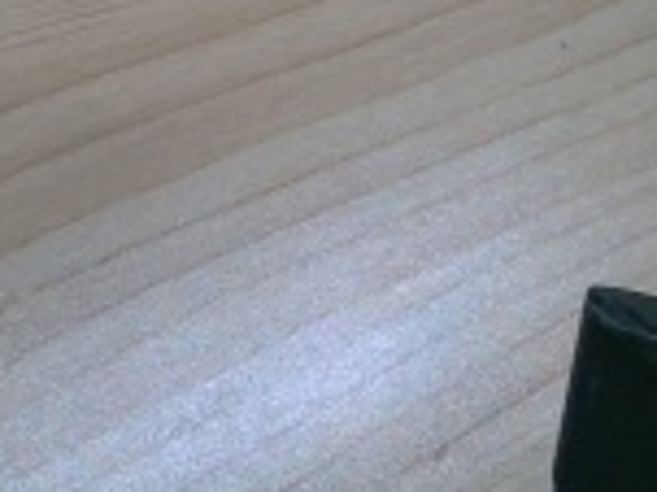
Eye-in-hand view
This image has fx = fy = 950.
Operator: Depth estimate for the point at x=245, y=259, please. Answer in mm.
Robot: 141 millimetres.
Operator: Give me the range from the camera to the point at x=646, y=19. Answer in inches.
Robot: 7.6 inches.
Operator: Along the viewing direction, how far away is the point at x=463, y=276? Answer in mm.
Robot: 149 millimetres.
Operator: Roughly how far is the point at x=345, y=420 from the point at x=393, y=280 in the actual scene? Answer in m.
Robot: 0.025 metres.
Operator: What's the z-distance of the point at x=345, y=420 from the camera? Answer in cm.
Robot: 13.0 centimetres.
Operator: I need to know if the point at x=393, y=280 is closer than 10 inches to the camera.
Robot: Yep.
